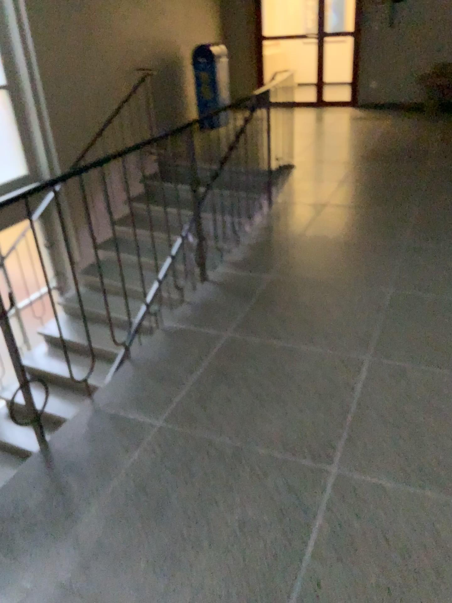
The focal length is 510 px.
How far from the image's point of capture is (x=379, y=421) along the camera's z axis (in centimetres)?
192

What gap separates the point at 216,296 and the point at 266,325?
16.2 inches

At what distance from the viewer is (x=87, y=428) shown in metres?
2.02

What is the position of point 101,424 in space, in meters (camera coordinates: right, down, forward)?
(-0.50, 0.52, 2.03)

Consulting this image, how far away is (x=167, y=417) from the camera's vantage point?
2027mm

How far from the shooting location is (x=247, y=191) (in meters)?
4.05

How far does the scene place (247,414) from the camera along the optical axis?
6.58ft

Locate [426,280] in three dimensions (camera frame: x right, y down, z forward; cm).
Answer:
(115, -8, 289)

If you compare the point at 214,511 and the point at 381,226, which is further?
the point at 381,226

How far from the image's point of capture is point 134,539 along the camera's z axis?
60.9 inches

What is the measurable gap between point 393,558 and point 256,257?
85.5 inches

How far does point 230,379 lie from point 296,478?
611mm

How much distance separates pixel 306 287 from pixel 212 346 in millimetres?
762

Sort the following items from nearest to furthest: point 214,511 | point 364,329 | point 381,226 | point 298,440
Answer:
point 214,511, point 298,440, point 364,329, point 381,226

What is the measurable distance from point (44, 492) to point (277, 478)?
791 millimetres

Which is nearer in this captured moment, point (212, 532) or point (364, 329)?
point (212, 532)

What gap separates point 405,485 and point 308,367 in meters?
0.70

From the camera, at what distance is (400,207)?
3.99 m

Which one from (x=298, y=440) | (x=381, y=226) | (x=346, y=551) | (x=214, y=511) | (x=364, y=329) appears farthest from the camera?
(x=381, y=226)

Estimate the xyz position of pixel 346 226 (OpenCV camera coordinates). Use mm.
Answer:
(889, -505, 3727)

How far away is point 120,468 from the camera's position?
71.1 inches

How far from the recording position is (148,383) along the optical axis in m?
2.24
